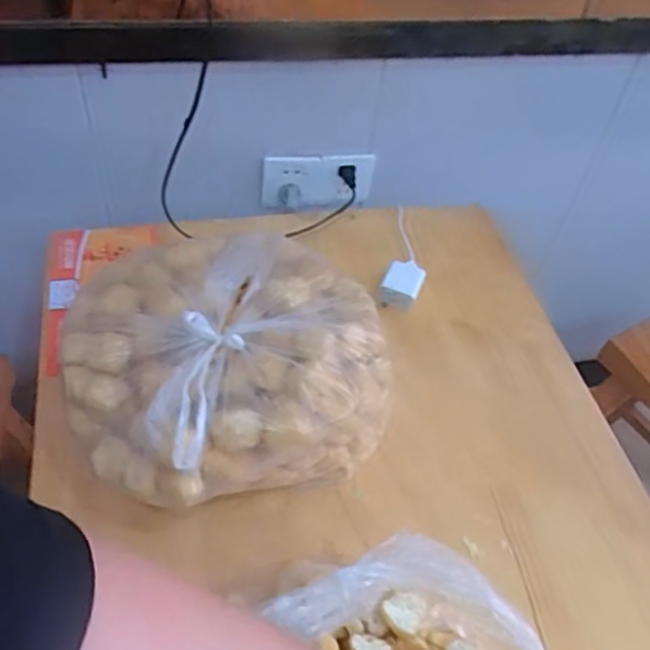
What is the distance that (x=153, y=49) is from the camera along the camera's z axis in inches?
31.97

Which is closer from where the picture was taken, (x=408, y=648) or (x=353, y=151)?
(x=408, y=648)

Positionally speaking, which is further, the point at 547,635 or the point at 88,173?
the point at 88,173

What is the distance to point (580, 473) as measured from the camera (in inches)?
27.32

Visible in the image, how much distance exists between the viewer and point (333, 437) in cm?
58.5

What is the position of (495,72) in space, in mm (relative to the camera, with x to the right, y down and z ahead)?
(274, -406, 1051)

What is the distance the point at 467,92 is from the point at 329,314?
635 millimetres

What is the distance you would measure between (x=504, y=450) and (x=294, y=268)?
306 mm

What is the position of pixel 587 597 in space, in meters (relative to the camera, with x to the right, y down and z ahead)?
(0.246, 0.254, 0.611)

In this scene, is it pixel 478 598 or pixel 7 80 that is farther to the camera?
pixel 7 80

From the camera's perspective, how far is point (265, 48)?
2.835 ft

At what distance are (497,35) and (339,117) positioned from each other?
27.3cm

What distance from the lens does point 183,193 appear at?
3.391 ft

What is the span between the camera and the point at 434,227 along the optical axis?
957 mm

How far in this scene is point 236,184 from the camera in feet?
3.401

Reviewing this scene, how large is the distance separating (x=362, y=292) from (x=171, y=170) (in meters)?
0.499

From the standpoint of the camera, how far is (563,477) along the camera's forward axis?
68.9cm

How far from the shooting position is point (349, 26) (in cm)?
92.2

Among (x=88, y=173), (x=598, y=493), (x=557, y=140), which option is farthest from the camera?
(x=557, y=140)

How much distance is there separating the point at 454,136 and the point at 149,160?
1.683 feet

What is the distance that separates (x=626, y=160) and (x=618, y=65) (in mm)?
215

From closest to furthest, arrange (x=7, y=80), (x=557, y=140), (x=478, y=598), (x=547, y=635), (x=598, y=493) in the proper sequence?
(x=478, y=598) → (x=547, y=635) → (x=598, y=493) → (x=7, y=80) → (x=557, y=140)

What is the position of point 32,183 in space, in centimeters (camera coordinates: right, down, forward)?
(-45.2, -21.8, 100.8)
